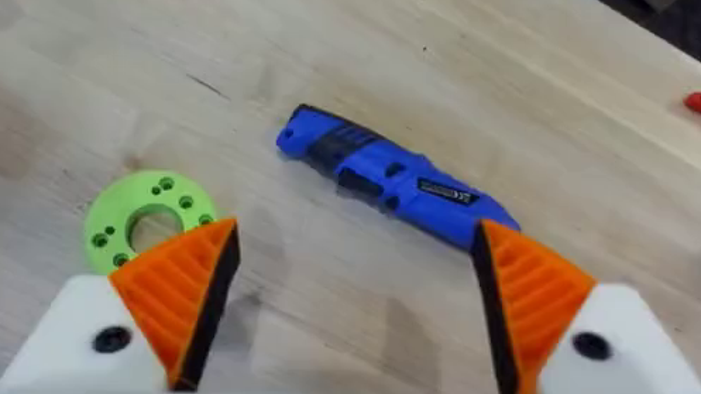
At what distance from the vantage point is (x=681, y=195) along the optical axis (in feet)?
1.69

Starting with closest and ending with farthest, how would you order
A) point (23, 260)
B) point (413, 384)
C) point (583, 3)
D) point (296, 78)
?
point (23, 260), point (413, 384), point (296, 78), point (583, 3)

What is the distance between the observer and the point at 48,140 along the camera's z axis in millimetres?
368

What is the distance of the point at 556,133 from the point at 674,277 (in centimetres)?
17.1

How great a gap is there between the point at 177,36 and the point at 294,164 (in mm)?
143

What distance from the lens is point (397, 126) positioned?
451mm

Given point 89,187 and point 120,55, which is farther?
point 120,55

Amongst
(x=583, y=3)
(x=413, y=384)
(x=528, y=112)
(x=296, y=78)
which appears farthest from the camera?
(x=583, y=3)

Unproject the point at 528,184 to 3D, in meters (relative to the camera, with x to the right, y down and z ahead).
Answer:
(0.160, -0.011, 0.470)

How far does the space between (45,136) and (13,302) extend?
11.9cm

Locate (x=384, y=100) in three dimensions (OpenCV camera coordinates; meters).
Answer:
(0.030, -0.084, 0.456)

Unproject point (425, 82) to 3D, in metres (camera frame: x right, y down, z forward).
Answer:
(0.068, -0.104, 0.474)

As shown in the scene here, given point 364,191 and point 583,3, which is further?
point 583,3

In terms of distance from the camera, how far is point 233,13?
44.1 centimetres

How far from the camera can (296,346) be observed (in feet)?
1.22

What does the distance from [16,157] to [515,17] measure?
1.519 ft

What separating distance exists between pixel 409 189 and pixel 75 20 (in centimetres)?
29.1

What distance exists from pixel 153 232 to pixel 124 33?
166 mm

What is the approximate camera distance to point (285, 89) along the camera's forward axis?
43.3 cm

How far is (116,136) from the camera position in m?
0.38

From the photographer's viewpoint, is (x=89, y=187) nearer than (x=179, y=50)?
Yes

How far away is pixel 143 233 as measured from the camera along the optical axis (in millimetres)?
363

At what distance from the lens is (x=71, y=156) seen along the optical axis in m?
0.37
